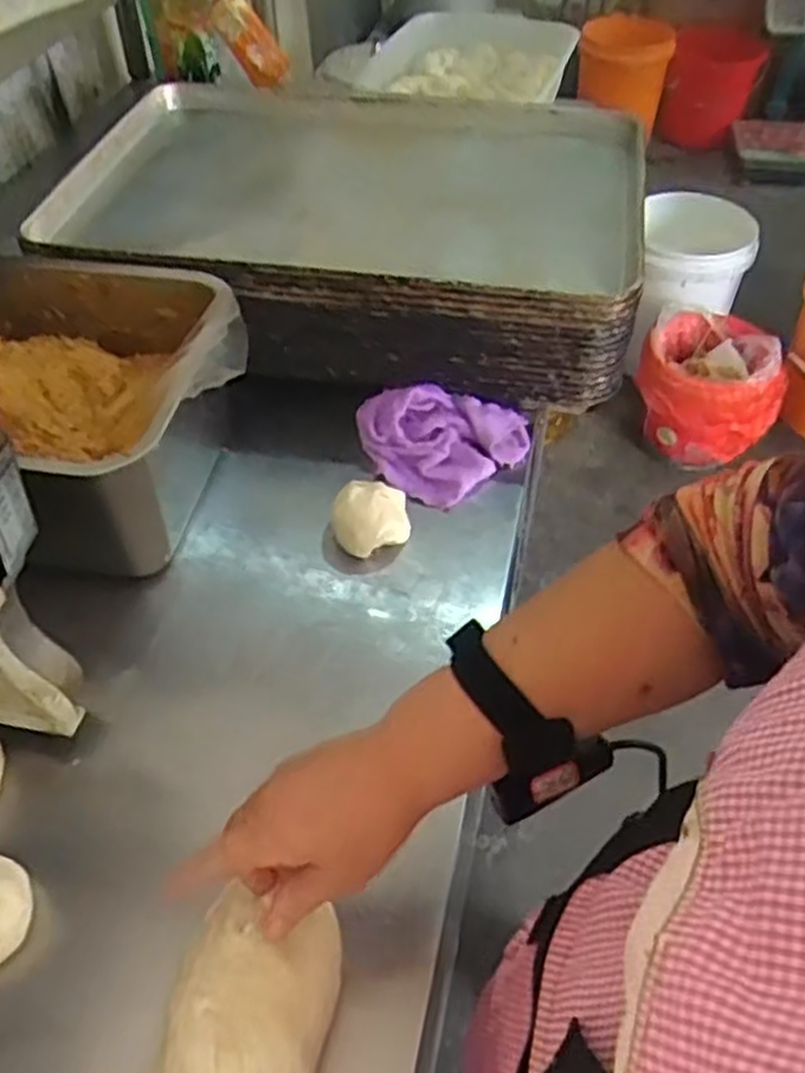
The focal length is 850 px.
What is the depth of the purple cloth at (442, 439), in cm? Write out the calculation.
Opposite edges: (361, 446), (530, 446)
Actual size ≈ 15.9 cm
Size in the image = 530 − 361 = 169 px
Distance = focal length × actual size ÷ size in the image = 850 × 15.9 ÷ 169 = 80.0 cm
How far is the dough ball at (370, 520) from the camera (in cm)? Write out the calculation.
Opposite edges: (329, 522), (410, 522)
Actual size ≈ 6.9 cm
Size in the image = 410 − 329 = 81 px
Distance = focal length × actual size ÷ size in the image = 850 × 6.9 ÷ 81 = 72.4 cm
